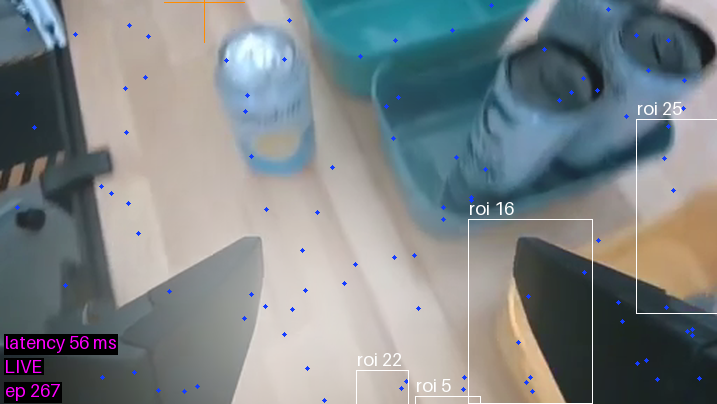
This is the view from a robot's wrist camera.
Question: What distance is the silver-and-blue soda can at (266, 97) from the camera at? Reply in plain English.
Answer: The image puts the silver-and-blue soda can at (266, 97) at a depth of 307 mm.

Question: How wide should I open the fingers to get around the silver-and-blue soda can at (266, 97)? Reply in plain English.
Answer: To fit around the silver-and-blue soda can at (266, 97), the fingers should spread 61 mm.

